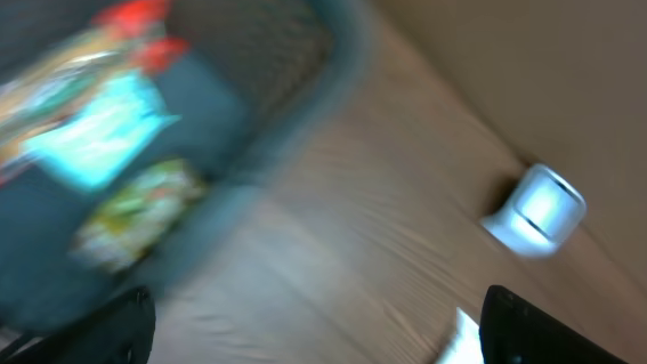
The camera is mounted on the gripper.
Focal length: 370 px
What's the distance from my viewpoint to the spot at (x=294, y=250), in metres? 0.524 metres.
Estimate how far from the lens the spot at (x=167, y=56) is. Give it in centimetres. 45.5 centimetres.
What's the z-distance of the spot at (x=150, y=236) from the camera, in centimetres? 39.3 centimetres.
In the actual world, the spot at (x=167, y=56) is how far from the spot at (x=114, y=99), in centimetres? 8.7 centimetres.
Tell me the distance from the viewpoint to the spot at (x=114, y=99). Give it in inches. 16.4 inches.
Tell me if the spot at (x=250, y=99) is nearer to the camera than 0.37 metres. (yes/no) No.
